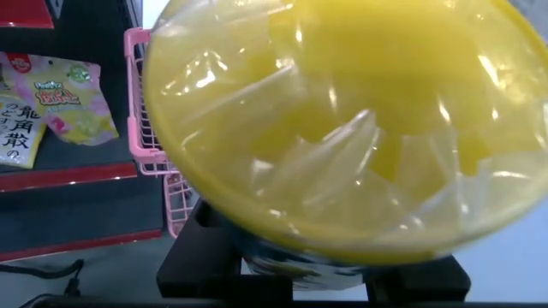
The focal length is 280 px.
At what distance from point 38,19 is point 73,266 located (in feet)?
3.025

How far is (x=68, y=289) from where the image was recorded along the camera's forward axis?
3.028ft

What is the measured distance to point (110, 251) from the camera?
994 mm

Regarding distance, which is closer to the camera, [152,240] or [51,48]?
[51,48]

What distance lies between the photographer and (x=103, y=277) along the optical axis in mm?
959

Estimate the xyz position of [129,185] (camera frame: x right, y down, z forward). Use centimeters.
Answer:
(-51.7, 10.8, 102.2)

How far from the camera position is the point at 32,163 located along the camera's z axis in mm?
606

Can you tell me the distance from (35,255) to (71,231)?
118 mm

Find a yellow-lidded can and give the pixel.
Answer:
(343, 120)

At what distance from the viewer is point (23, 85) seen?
0.536 m

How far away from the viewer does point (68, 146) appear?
0.644 metres

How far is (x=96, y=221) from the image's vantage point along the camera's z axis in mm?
958

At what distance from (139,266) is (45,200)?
0.381 metres

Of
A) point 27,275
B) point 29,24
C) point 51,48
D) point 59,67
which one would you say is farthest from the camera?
point 27,275

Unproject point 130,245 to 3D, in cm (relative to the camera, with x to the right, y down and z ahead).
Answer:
(-50.8, 32.5, 101.0)

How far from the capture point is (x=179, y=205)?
1.070m

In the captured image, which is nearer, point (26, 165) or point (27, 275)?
point (26, 165)

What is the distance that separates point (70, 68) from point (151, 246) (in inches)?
27.61
